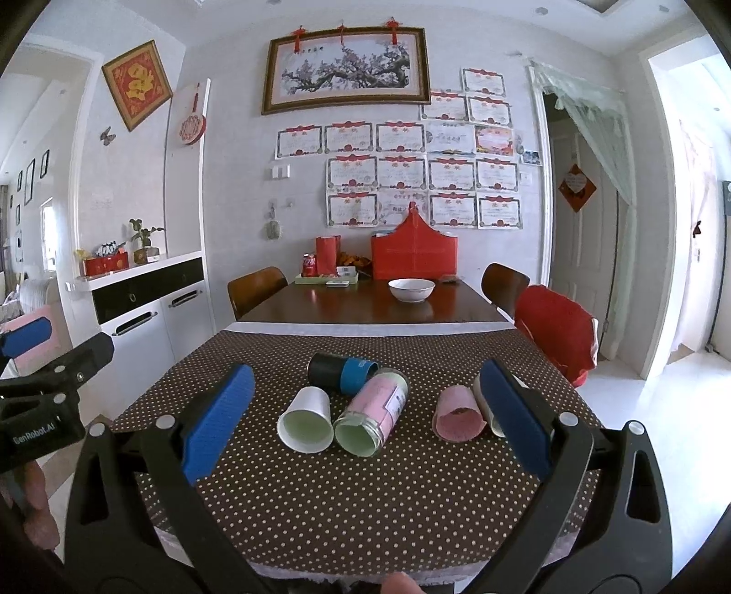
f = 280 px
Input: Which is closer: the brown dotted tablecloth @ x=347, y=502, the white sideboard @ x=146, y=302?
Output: brown dotted tablecloth
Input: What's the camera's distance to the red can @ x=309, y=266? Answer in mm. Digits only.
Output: 1371
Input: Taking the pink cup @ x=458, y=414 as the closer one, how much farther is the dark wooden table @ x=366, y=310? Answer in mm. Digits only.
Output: 573
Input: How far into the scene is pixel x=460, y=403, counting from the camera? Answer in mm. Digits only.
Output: 333
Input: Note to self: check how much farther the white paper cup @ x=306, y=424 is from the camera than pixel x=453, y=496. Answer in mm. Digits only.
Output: 94
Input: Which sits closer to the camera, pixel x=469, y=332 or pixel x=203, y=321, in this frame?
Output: pixel x=469, y=332
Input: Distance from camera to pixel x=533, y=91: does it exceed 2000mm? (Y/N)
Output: N.
